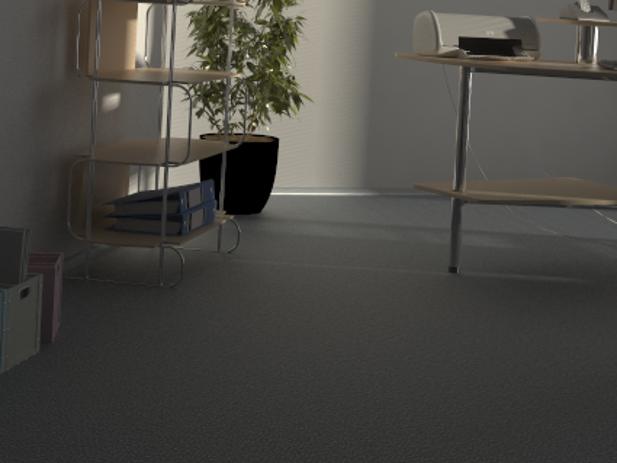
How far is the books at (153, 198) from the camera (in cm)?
423.9
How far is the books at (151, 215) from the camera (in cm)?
424.0
